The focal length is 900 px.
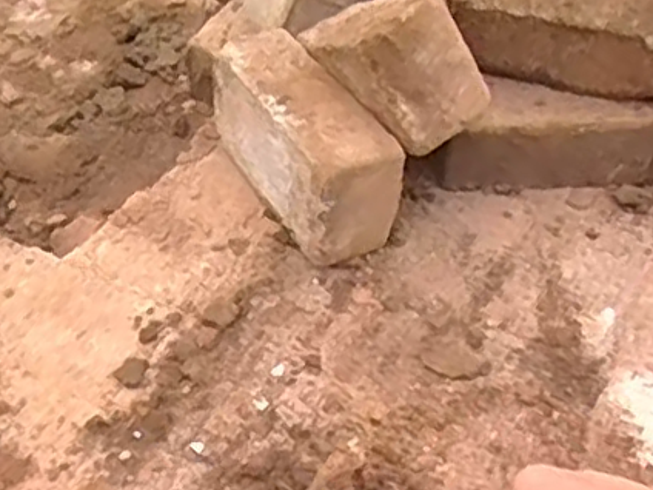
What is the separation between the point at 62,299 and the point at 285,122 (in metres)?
0.24

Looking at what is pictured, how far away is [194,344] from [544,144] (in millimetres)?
351

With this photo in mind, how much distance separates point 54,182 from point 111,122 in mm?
102

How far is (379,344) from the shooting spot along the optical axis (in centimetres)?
71.6

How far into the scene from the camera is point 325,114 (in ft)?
2.41

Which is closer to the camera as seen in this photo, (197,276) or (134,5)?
(197,276)

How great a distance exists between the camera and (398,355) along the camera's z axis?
706mm

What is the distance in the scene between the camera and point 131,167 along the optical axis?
38.27 inches

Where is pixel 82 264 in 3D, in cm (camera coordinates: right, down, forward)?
(-21.0, 1.7, 77.0)

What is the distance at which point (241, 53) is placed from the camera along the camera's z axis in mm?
798

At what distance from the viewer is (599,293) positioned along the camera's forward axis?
0.76 metres

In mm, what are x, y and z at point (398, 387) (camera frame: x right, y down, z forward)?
(54, 108, 685)

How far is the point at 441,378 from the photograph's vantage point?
27.25 inches

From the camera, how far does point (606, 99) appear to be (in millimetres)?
801

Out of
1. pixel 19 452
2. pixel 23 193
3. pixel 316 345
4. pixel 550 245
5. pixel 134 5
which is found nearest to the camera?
pixel 19 452

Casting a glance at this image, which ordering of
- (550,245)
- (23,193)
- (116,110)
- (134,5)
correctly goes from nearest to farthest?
1. (550,245)
2. (23,193)
3. (116,110)
4. (134,5)

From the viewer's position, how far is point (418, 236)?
79.8 centimetres

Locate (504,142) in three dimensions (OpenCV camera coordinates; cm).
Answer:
(15.6, -9.0, 79.3)

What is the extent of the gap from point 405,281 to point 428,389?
0.11 meters

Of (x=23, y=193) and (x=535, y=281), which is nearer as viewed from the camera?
(x=535, y=281)

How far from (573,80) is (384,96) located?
20.4cm

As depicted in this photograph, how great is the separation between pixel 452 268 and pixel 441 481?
0.20 metres

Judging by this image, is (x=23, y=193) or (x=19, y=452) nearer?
(x=19, y=452)
